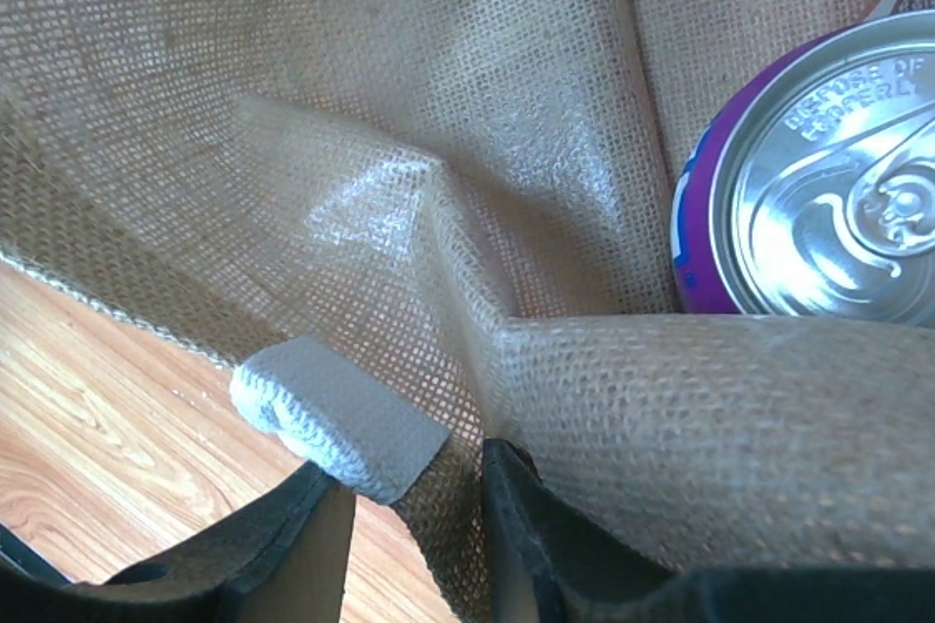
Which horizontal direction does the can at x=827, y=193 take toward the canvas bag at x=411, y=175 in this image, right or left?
left

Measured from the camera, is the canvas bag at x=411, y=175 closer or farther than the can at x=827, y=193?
farther

